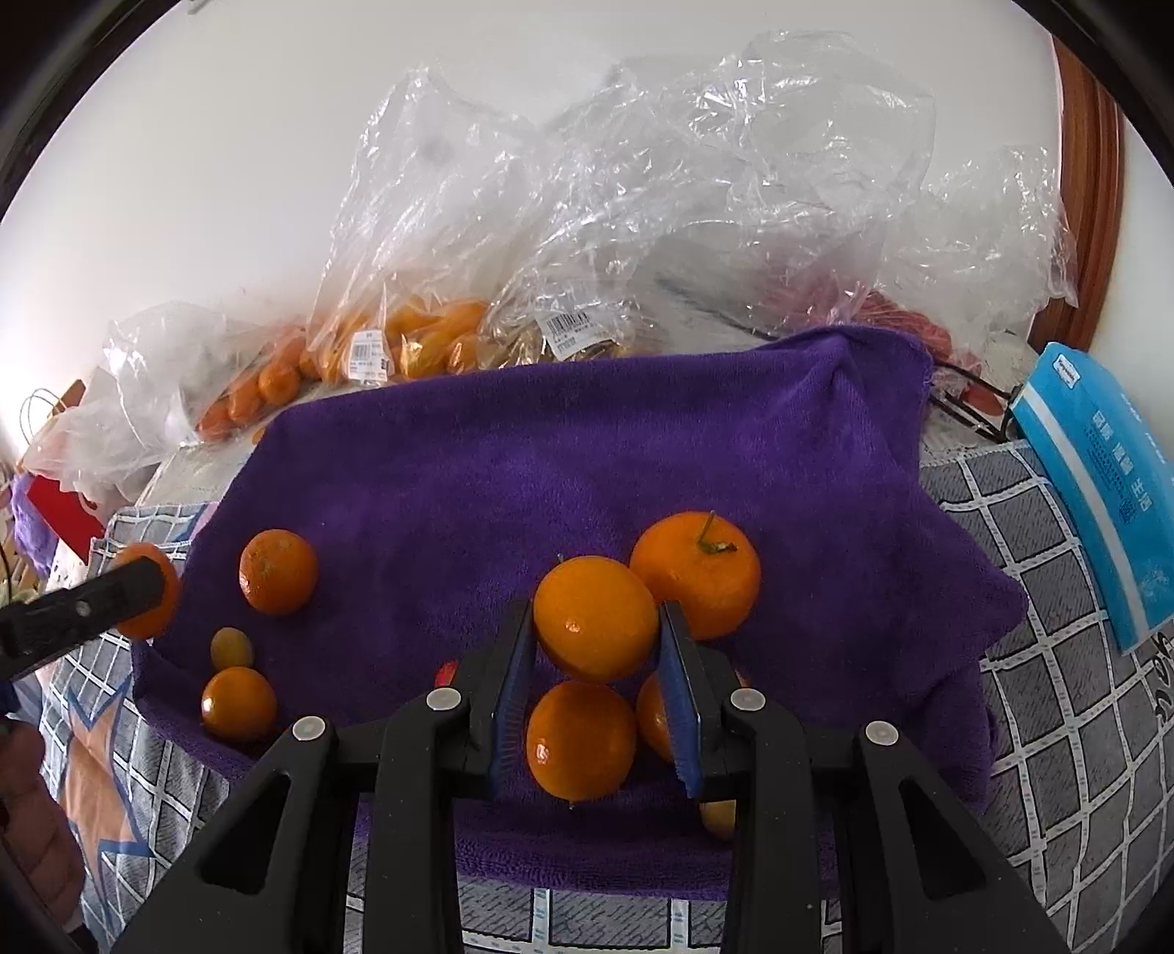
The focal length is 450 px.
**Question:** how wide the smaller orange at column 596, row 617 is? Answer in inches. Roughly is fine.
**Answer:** Probably around 1 inch.

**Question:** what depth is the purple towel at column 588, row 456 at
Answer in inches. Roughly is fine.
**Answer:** I'd say 8 inches.

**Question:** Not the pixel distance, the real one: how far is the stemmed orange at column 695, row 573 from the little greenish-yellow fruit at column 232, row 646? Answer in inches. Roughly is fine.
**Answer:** Best guess: 8 inches.

